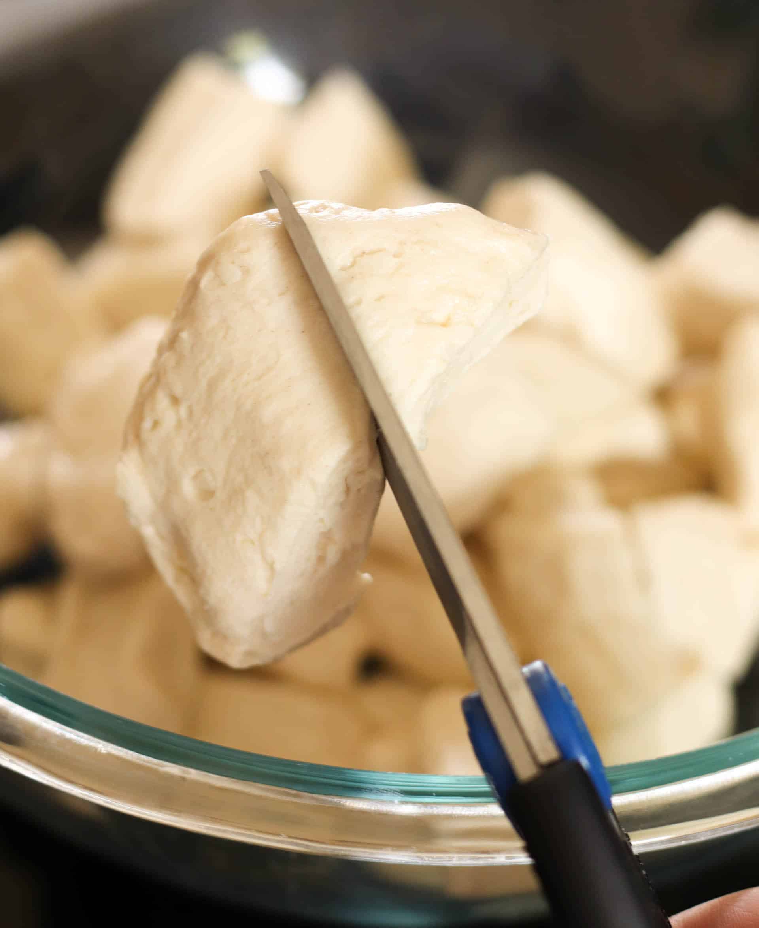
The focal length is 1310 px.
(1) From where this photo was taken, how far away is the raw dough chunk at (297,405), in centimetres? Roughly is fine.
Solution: The camera is 16 cm from the raw dough chunk at (297,405).
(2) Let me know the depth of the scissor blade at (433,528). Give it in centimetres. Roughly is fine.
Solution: It's roughly 15 cm from the lens.
